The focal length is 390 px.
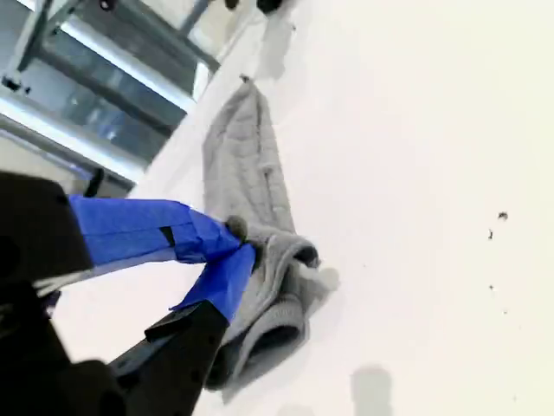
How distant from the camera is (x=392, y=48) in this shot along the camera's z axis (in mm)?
257

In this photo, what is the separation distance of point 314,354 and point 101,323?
306mm

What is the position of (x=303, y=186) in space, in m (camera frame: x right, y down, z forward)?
(0.016, -0.014, 0.267)

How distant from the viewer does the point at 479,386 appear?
0.435 ft

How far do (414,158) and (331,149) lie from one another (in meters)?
0.071

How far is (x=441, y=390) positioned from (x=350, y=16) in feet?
0.939

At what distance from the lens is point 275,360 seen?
214 millimetres

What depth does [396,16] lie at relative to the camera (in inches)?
10.62

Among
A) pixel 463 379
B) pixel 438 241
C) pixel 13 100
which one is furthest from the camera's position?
pixel 13 100

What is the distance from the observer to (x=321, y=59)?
1.078 ft

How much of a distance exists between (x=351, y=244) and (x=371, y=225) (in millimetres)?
15

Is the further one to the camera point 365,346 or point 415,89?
point 415,89

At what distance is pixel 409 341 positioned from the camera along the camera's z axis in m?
0.159

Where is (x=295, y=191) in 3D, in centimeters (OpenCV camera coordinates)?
(1.1, -1.1, 27.1)

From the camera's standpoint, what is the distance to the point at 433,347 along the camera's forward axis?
15.1cm

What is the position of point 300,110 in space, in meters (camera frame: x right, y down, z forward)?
(0.017, -0.079, 0.319)

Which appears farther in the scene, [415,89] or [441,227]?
[415,89]

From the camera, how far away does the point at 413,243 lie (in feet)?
0.586

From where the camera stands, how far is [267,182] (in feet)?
0.967

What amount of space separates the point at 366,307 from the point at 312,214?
0.254 feet

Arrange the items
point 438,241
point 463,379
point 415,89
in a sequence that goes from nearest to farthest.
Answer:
point 463,379, point 438,241, point 415,89

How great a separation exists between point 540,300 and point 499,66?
0.112 metres

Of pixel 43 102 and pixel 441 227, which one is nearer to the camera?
pixel 441 227
